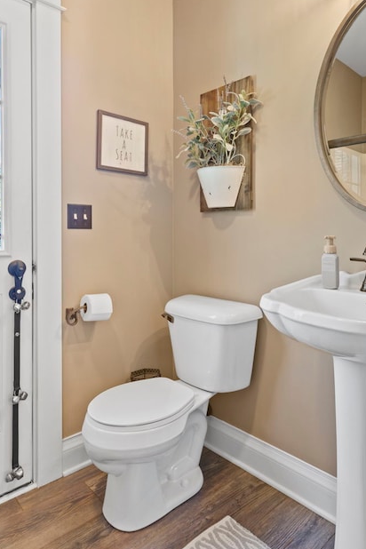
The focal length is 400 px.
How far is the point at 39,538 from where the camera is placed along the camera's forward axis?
1.60 metres

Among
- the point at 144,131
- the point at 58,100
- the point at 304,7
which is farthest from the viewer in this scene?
the point at 144,131

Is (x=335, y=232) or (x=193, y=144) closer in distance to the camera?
(x=335, y=232)

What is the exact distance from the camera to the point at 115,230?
2.01 m

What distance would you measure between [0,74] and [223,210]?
3.63 ft

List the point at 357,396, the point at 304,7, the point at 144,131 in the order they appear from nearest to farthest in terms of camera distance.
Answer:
the point at 357,396
the point at 304,7
the point at 144,131

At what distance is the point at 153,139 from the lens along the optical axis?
209cm

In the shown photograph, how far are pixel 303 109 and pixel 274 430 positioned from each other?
136cm

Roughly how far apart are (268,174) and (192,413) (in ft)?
3.48

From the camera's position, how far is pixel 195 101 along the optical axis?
200 cm

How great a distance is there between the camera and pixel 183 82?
207 centimetres

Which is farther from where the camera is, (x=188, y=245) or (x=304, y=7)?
(x=188, y=245)

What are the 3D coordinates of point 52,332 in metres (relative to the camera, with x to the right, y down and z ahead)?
(-0.55, 0.24, 1.84)

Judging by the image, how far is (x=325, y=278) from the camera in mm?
1378

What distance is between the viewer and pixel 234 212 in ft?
6.10

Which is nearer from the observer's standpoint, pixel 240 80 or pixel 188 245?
pixel 240 80

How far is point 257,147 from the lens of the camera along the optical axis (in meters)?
1.72

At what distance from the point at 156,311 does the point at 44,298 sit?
2.06 feet

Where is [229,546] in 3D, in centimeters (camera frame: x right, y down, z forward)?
(17, 91, 149)

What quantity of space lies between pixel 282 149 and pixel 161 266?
3.10 feet

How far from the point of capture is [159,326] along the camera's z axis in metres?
2.26

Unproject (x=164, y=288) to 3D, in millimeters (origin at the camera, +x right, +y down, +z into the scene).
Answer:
(-93, 63, 2257)

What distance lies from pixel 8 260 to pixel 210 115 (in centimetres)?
113
